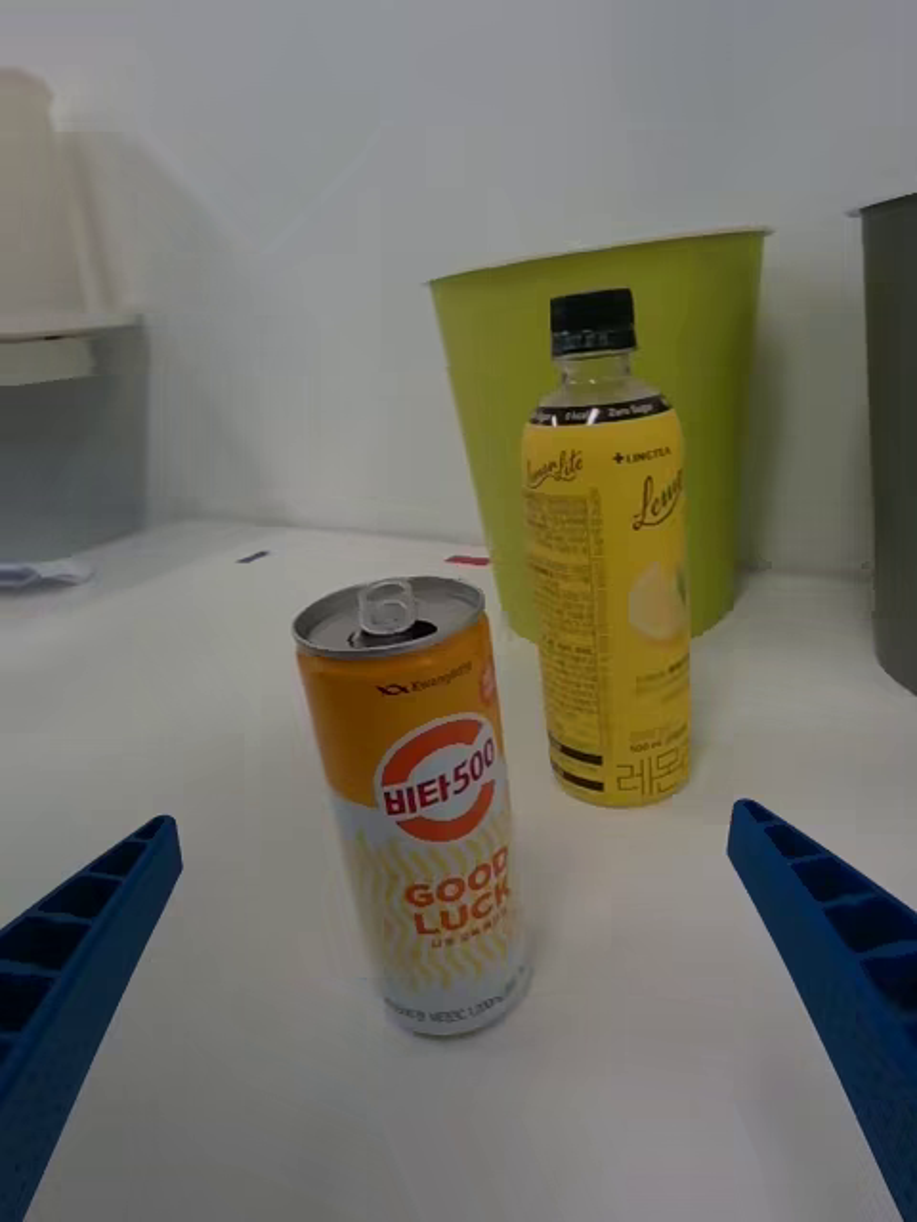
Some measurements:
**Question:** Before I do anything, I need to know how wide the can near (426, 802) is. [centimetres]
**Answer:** Looks like 4.9 centimetres.

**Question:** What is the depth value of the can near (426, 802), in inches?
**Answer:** About 7.7 inches.

